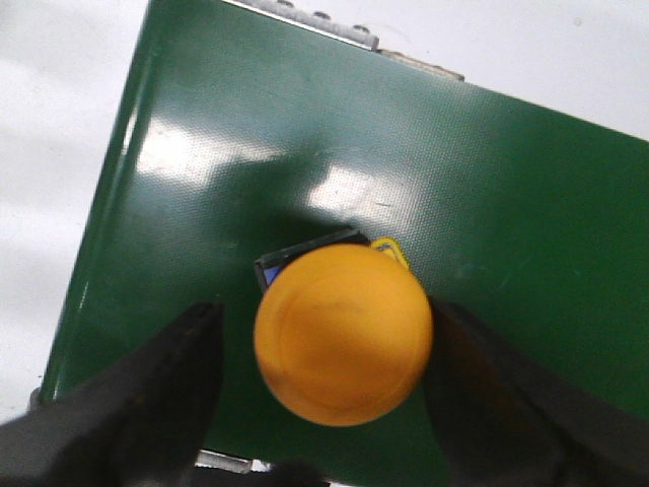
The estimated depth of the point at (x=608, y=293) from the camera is 7 in.
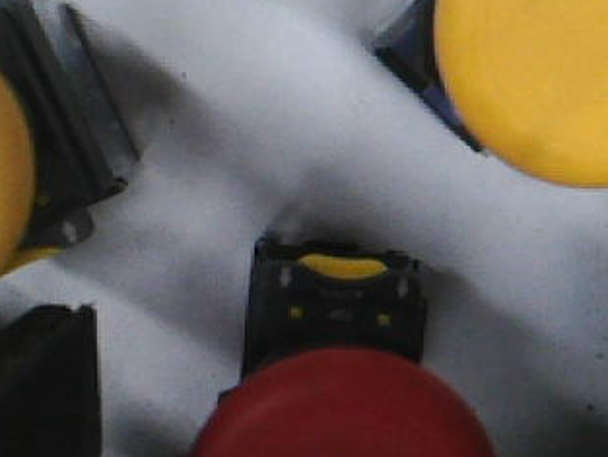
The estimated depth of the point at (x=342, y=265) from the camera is 6 in.
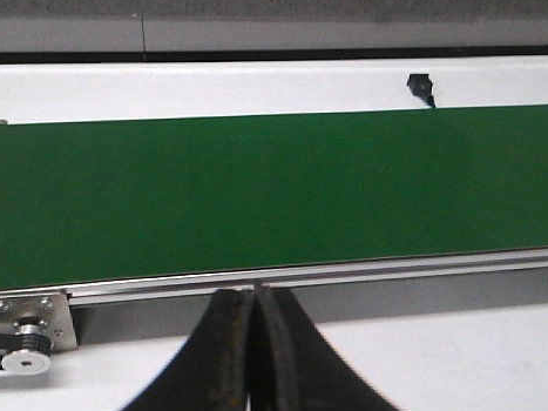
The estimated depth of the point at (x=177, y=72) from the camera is 24 in.
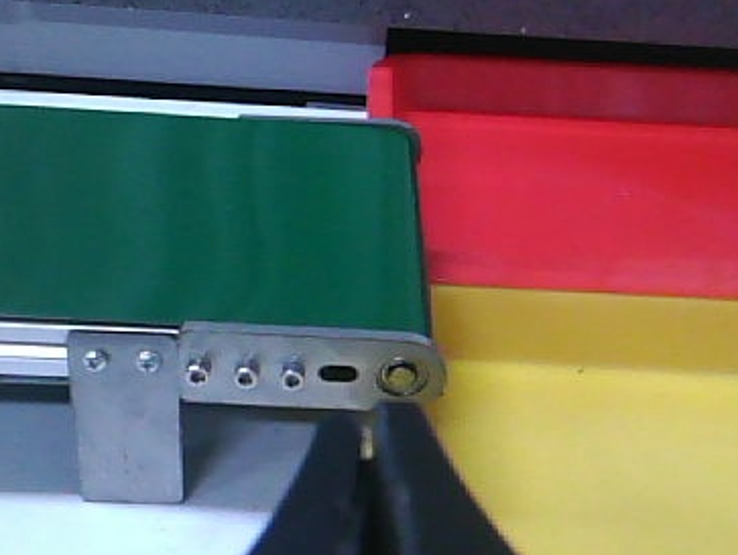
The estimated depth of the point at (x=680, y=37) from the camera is 23 in.
